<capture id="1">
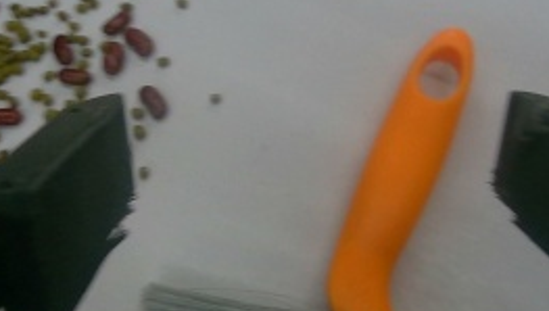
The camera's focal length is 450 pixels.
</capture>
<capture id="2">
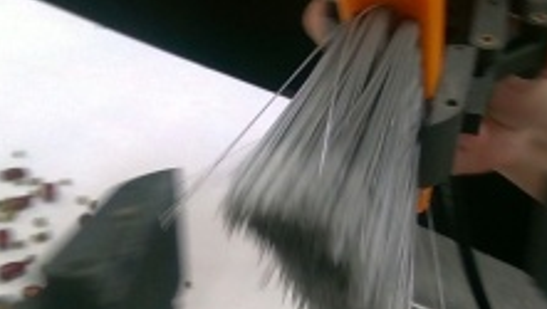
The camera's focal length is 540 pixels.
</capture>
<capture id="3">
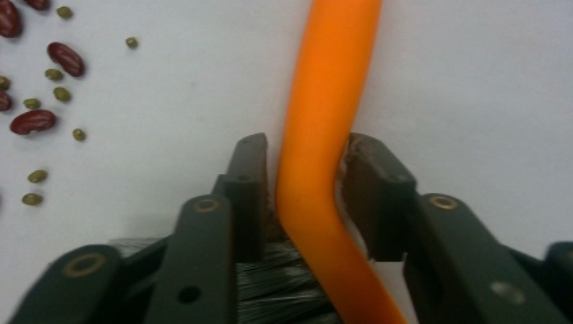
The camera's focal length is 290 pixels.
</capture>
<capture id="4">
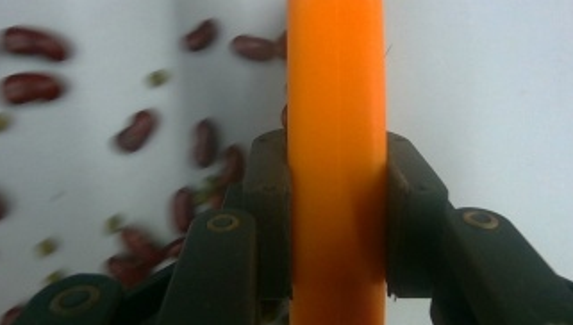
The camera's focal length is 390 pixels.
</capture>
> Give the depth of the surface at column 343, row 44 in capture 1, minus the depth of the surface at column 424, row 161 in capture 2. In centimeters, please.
5.8 centimetres
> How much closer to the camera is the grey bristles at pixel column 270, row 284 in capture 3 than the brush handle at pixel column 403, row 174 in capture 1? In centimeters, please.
6.1 centimetres
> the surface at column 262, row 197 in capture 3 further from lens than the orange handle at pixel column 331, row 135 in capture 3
no
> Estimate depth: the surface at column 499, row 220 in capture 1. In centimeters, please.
around 15.9 centimetres
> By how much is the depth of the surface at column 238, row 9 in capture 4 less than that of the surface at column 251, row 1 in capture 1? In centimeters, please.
6.4 centimetres
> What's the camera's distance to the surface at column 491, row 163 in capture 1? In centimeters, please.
around 16.7 centimetres
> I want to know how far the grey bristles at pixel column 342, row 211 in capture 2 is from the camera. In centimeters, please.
around 7.5 centimetres
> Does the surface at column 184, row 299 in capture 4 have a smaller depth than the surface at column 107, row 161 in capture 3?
yes
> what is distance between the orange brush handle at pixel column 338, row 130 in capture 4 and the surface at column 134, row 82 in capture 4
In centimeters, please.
around 8.1 centimetres
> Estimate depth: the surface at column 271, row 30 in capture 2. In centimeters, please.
around 102.6 centimetres
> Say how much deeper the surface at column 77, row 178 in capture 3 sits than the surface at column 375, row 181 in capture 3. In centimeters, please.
around 3.6 centimetres
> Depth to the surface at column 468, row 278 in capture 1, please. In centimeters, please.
around 15.3 centimetres
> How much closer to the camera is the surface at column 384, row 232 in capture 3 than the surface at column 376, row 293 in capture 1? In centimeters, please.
6.5 centimetres
